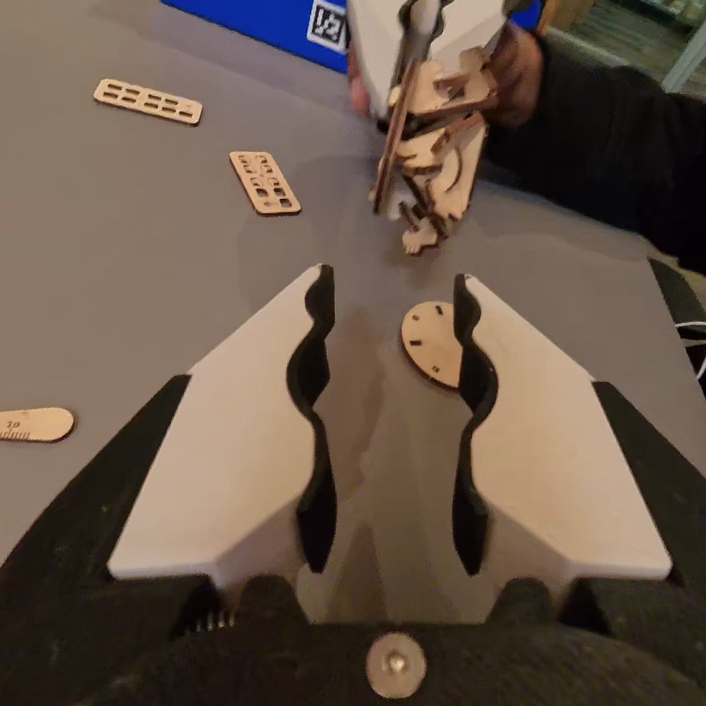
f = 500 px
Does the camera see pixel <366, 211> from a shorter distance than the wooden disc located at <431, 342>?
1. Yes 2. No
2.
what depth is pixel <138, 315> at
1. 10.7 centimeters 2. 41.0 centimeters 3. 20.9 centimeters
3.
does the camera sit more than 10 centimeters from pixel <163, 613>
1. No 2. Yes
1.
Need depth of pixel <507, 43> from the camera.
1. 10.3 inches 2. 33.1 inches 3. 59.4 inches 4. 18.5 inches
1.
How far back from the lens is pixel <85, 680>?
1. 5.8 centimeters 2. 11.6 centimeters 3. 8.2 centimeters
1.
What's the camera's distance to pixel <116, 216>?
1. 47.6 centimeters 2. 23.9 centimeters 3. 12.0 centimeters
2.
